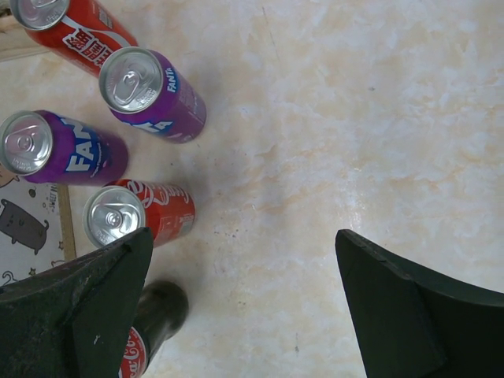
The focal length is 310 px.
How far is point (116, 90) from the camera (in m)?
0.244
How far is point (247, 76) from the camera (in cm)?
34.5
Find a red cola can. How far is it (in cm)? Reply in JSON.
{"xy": [127, 205], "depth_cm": 23.9}
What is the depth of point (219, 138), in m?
0.347
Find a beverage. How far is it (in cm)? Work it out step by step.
Position in the image: (146, 94)
Edge pixels: (139, 129), (168, 61)
Size in the image = sqrt((168 - 139)**2 + (129 - 61)**2) = 74 px
True size ~ 5.9 cm
Depth = focal length * true size / size in the image = 310 * 5.9 / 74 = 24.7 cm
